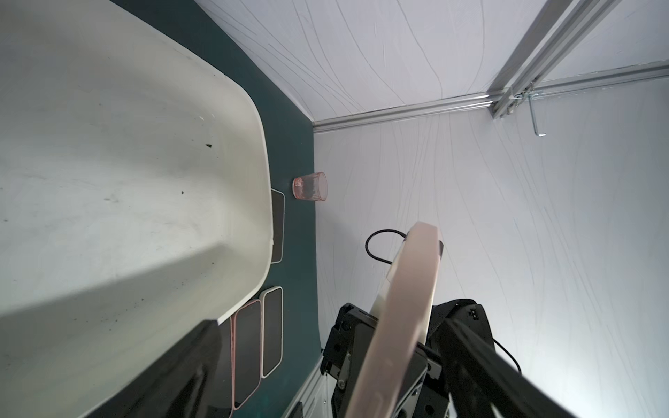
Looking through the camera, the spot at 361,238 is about 77.0 cm away.
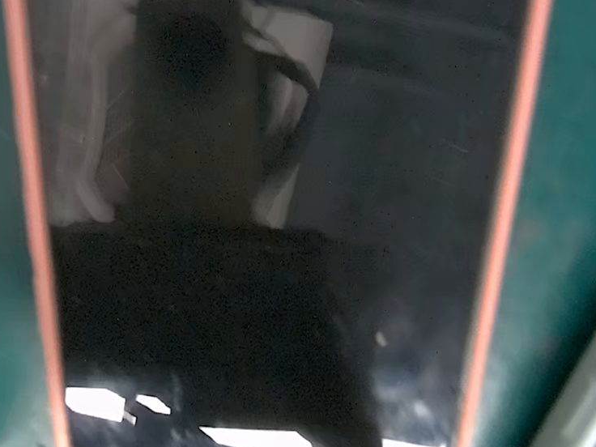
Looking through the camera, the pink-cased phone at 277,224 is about 9.5 cm away.
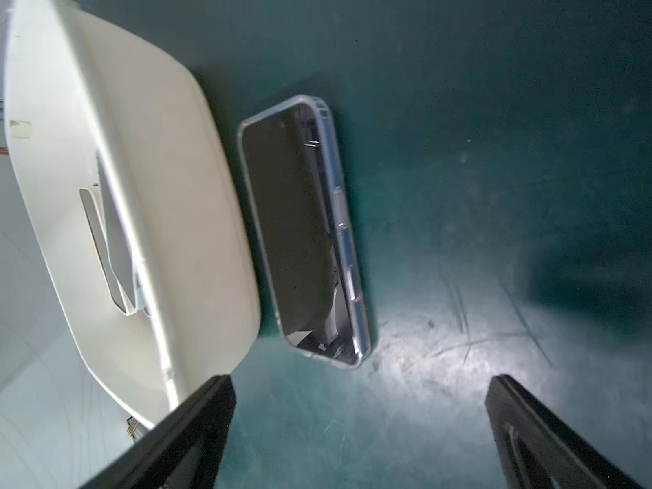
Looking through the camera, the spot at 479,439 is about 13.2 cm away.
